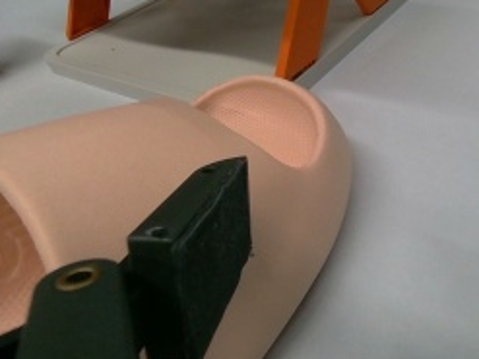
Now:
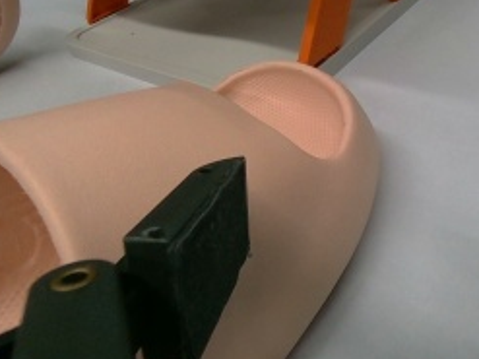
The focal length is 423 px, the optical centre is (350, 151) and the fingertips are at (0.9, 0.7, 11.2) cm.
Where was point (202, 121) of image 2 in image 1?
[181, 134]
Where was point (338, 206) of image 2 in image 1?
[312, 212]
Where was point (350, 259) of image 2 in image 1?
[324, 262]
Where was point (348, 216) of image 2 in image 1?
[322, 221]
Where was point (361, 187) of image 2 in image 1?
[335, 194]
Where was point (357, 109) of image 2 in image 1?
[331, 120]
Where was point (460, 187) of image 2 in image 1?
[434, 192]
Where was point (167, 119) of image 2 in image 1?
[147, 133]
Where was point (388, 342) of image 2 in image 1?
[364, 340]
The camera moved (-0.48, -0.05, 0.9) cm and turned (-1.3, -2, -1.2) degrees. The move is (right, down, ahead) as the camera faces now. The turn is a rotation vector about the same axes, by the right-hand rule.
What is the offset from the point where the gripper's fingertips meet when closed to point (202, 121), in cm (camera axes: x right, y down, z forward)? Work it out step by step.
Same point in image 1: (181, 134)
Lens distortion: small
Corrected for the turn = (181, 134) rotated by (1.3, 2, 1.2) degrees = (198, 121)
Shift in x = 198 - 202 = -4 px, too small to triangulate
Estimated depth ≈ 13.5 cm
Right of the camera = (x - centre x) · depth / focal length = (202 - 350) · 13.5 / 423 = -4.7 cm
Down from the camera = (y - centre y) · depth / focal length = (121 - 151) · 13.5 / 423 = -1.0 cm
Offset = (right, down, depth) - fingertips = (-4.7, -1.0, 13.5) - (0.9, 0.7, 11.2) = (-5.6, -1.7, 2.3) cm
Between the fingers? no
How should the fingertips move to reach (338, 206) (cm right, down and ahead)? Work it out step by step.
Same point in image 1: (312, 212)
Lens distortion: small
Corrected for the turn = (312, 212) rotated by (1.3, 2, 1.2) degrees = (326, 201)
Shift in x = 326 - 338 = -12 px
Pixels from centre = 326 - 350 = -24 px
Depth = (focal length · move right - pixels from centre · move ahead) / shift = (423 · (-0.48) - (-24) · 0.9) / (-12) = (-203.04 - (-21.6)) / (-12) = -181.44 / (-12) = 15.1 cm
Right of the camera = (x - centre x) · depth / focal length = (338 - 350) · 15.1 / 423 = -0.4 cm
Down from the camera = (y - centre y) · depth / focal length = (206 - 151) · 15.1 / 423 = 2.0 cm
Offset = (right, down, depth) - fingertips = (-0.4, 2.0, 15.1) - (0.9, 0.7, 11.2) = (-1.3, 1.3, 3.9) cm
Between the fingers? no
